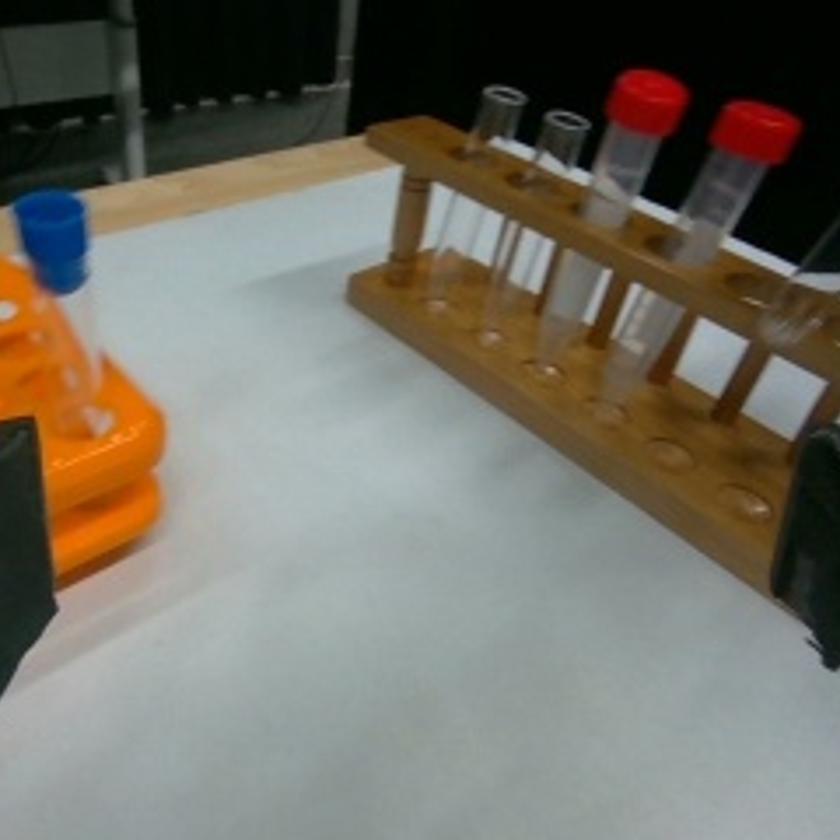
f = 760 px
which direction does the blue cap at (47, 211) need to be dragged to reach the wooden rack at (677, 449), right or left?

right

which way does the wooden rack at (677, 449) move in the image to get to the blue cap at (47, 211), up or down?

up

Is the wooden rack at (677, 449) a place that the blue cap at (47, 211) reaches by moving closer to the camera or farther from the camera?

farther

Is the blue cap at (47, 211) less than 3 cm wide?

yes

